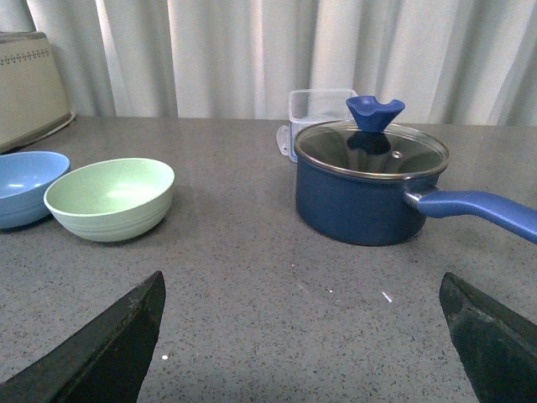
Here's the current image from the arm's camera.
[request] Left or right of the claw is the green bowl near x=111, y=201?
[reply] left
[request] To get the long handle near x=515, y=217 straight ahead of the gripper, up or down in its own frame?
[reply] down
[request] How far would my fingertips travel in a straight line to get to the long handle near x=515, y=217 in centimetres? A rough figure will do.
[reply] about 23 centimeters
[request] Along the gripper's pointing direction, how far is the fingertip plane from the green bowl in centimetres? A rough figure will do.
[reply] about 30 centimeters
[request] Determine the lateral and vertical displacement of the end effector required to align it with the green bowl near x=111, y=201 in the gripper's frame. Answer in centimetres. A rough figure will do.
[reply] 21 centimeters to the left, 14 centimeters down
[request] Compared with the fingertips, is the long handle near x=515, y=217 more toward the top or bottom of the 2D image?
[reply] top
